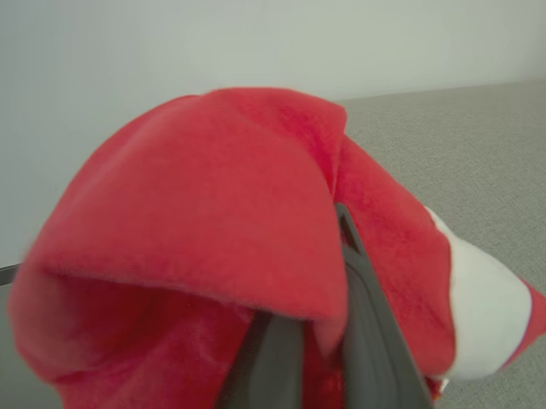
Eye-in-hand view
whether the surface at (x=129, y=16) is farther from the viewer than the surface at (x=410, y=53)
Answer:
No
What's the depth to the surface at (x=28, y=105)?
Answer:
Around 36.8 centimeters
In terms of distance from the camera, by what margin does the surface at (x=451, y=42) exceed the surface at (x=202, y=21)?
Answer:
Around 5.3 centimeters
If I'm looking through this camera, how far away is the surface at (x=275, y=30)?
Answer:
Around 34.5 centimeters
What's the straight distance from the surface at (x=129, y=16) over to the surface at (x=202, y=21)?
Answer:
Around 7.4 centimeters
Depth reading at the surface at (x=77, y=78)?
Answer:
Around 35.4 centimeters
